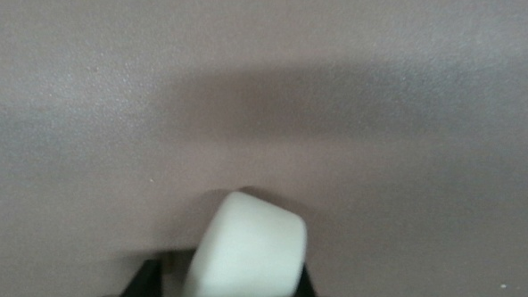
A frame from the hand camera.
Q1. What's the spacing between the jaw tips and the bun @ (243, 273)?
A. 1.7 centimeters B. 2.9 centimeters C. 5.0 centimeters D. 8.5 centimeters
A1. C. 5.0 centimeters

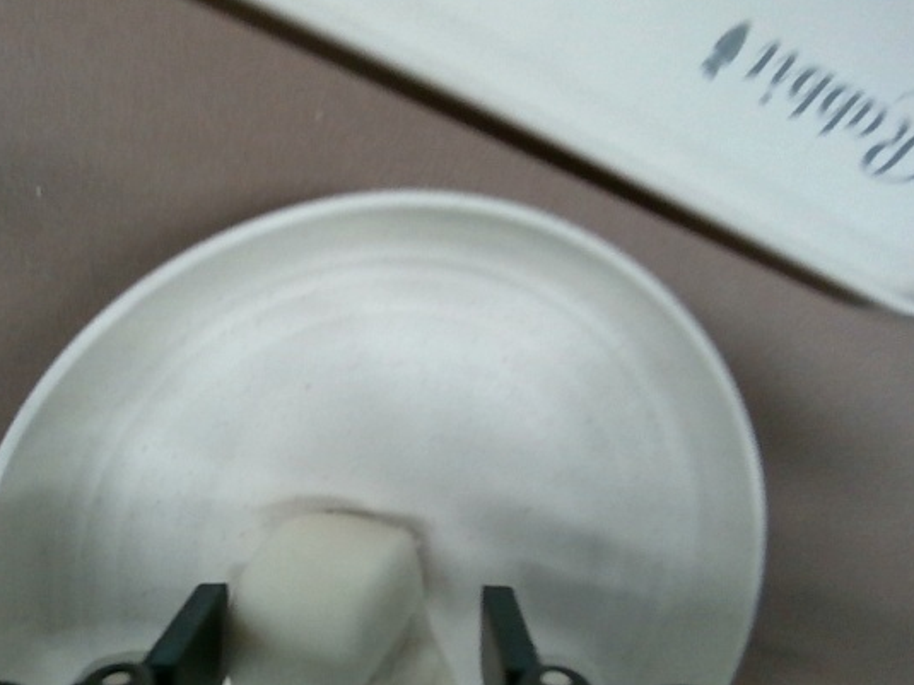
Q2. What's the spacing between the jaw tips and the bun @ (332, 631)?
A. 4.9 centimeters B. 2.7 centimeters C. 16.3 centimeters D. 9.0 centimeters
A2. B. 2.7 centimeters

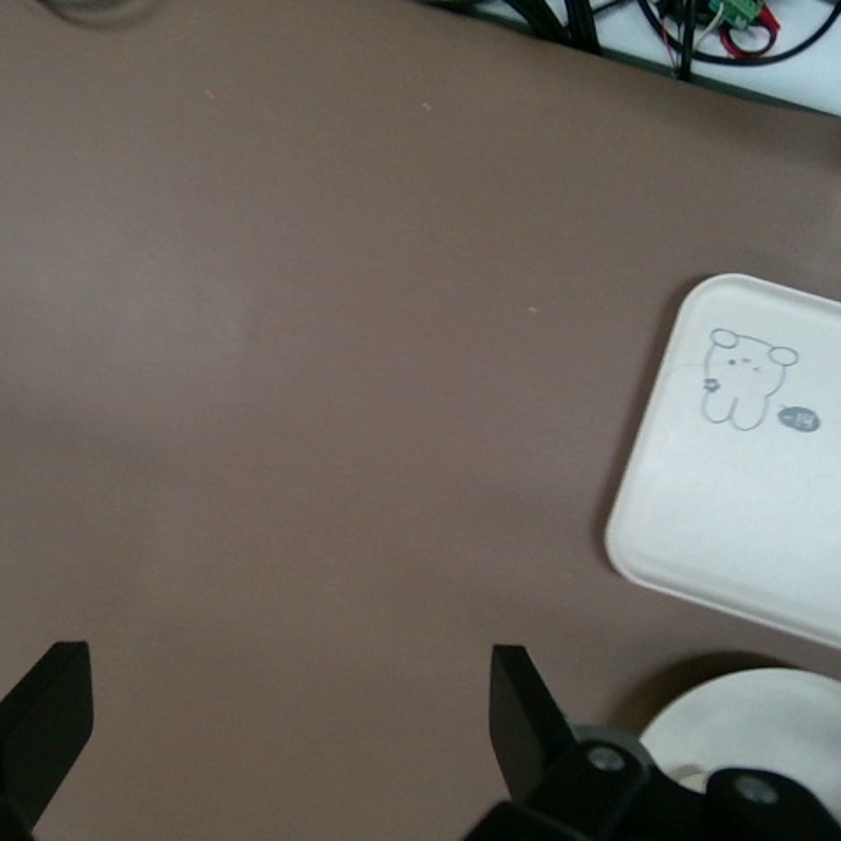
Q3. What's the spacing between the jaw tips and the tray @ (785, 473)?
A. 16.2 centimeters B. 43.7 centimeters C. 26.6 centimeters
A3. B. 43.7 centimeters

